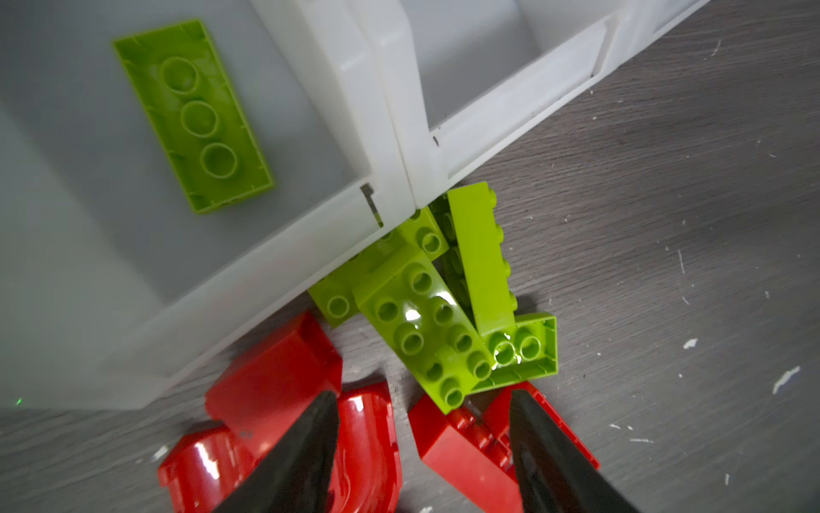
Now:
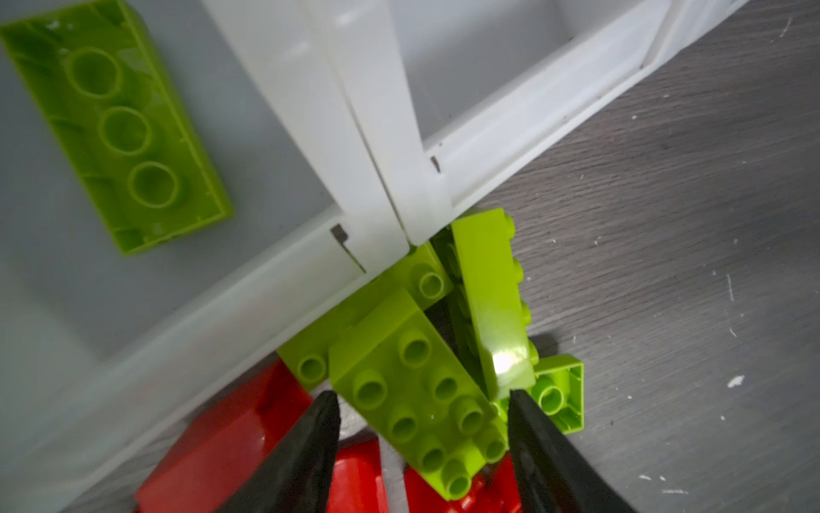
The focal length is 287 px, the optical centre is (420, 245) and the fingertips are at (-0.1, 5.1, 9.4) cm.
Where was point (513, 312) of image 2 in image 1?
[496, 265]
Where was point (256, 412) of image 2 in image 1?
[299, 335]
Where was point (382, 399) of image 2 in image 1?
[396, 318]
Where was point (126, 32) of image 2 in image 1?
[204, 45]
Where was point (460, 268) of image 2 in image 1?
[454, 231]
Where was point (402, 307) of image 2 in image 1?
[410, 253]
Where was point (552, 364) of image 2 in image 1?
[531, 317]
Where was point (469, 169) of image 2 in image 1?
[460, 148]
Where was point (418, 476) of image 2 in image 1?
[421, 390]
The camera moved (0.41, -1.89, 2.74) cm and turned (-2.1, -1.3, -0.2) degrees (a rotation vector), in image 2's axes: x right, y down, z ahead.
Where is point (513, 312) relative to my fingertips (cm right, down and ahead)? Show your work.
In image 1: (496, 265)
Lens distortion: small
Without the rotation = (496, 265) rotated by (2.1, 1.3, 0.2) degrees = (503, 255)
Parallax in y = 255 - 312 = -57 px
Pixels from centre = 255 - 245 = 10 px
Depth = (focal length * move down - pixels from centre * move ahead) / parallax = (287 * (-1.89) - 10 * 2.74) / (-57) = (-542.43 - 27.4) / (-57) = -569.83 / (-57) = 10.0 cm
Right of the camera = (x - centre x) * depth / focal length = (513 - 420) * 10.0 / 287 = 3.2 cm
Down from the camera = (y - centre y) * depth / focal length = (312 - 245) * 10.0 / 287 = 2.3 cm
From the fingertips = (right, down, depth) - fingertips = (3.2, 2.3, 10.0) - (-0.1, 5.1, 9.4) = (3.3, -2.8, 0.6) cm
Between the fingers? no
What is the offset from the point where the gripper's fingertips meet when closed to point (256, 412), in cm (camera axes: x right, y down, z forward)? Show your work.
In image 1: (299, 335)
Lens distortion: small
Without the rotation = (299, 335) rotated by (2.1, 1.3, 0.2) degrees = (308, 322)
Parallax in y = 322 - 412 = -90 px
Pixels from centre = 322 - 245 = 77 px
Depth = (focal length * move down - pixels from centre * move ahead) / parallax = (287 * (-1.89) - 77 * 2.74) / (-90) = (-542.43 - 210.98) / (-90) = -753.41 / (-90) = 8.4 cm
Right of the camera ≈ -4.8 cm
Down from the camera ≈ 4.6 cm
From the fingertips = (right, down, depth) - fingertips = (-4.8, 4.6, 8.4) - (-0.1, 5.1, 9.4) = (-4.7, -0.5, -1.0) cm
Between the fingers? maybe
